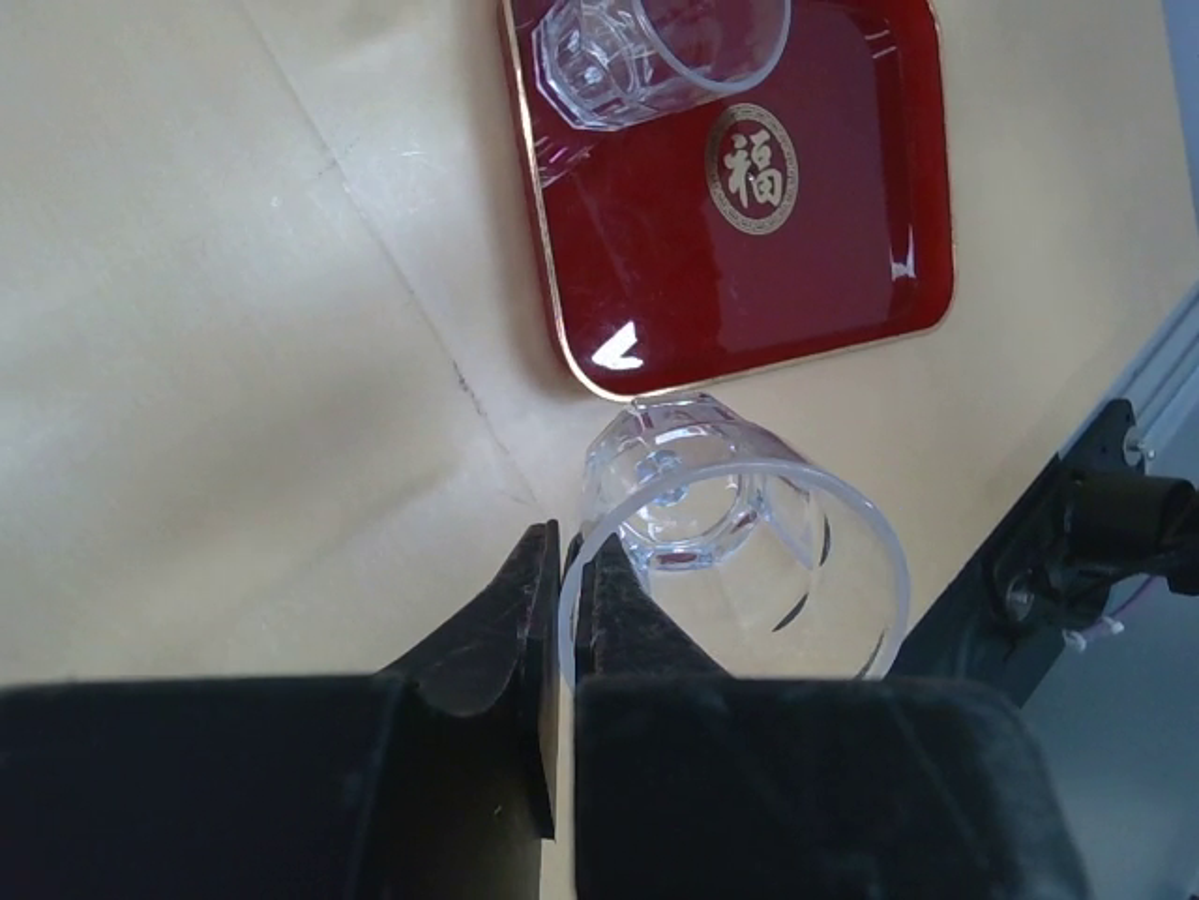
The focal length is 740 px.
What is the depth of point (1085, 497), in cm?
46.7
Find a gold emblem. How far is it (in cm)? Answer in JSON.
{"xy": [752, 150], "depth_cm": 31.7}
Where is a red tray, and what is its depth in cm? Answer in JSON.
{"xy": [684, 280], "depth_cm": 30.2}
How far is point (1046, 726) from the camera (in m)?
0.503
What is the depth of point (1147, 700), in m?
0.575
